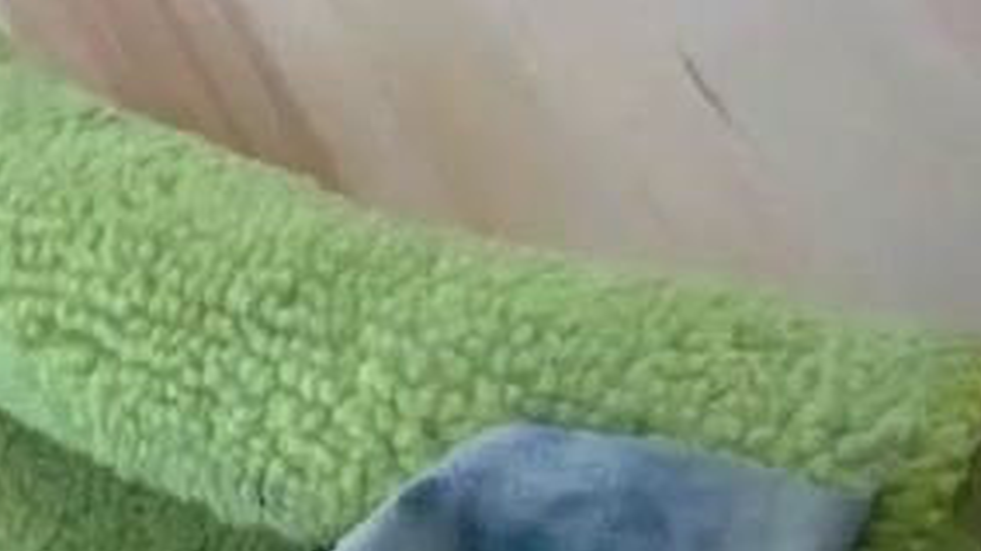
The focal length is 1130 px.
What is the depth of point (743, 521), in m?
0.085
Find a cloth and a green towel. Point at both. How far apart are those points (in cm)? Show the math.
Cloth: pixel (563, 521), depth: about 8.7 cm
Green towel: pixel (178, 351), depth: about 10.5 cm
Gap in the image plane: about 3.5 cm
Depth gap = 10.5 - 8.7 = 1.8 cm
Straight-line distance = sqrt(gap in the image plane^2 + depth gap^2) = sqrt(3.5^2 + 1.8^2) = 3.9 cm
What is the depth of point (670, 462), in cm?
8.9
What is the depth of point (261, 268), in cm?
10.7
